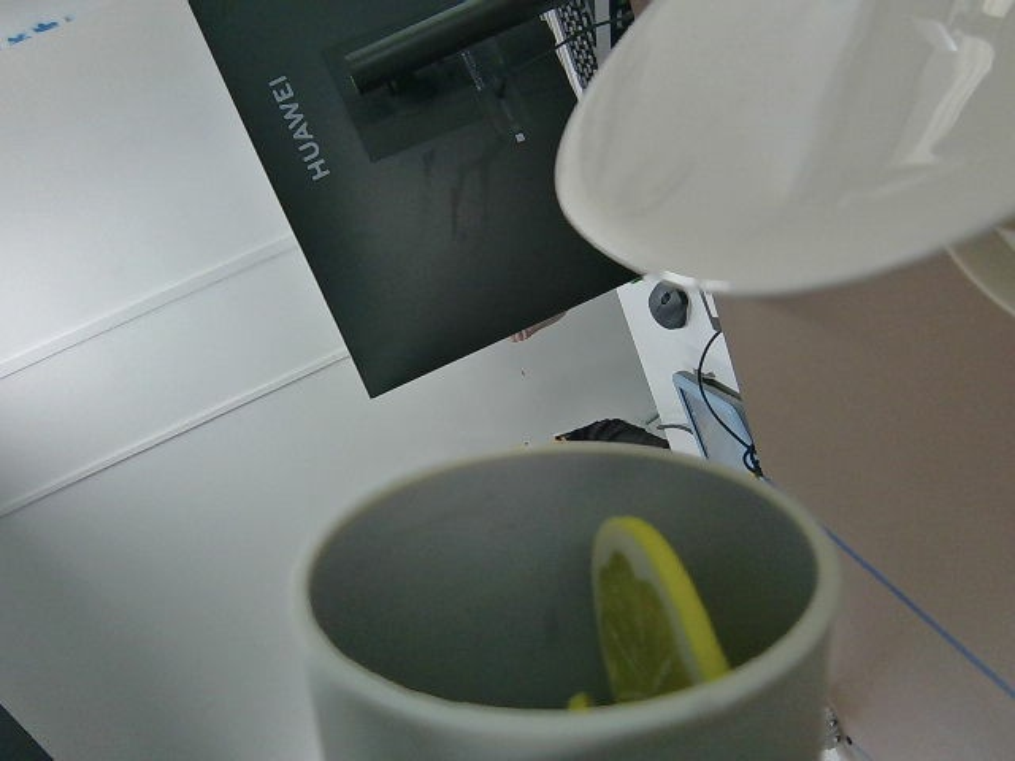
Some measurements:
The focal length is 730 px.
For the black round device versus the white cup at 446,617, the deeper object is the black round device.
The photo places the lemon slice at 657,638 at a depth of 5.0 inches.
